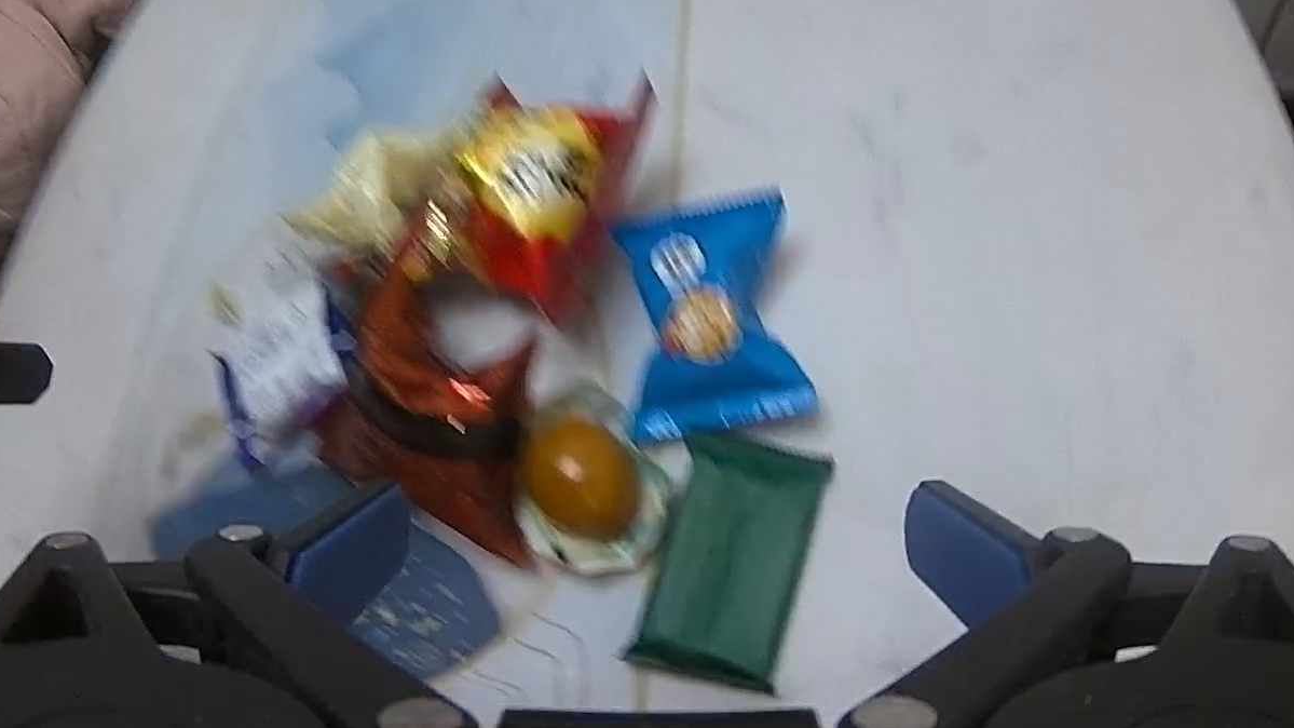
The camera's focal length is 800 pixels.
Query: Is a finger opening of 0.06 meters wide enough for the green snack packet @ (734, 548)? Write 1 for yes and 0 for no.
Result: 1
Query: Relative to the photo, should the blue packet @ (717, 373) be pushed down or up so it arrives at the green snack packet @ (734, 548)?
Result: Down.
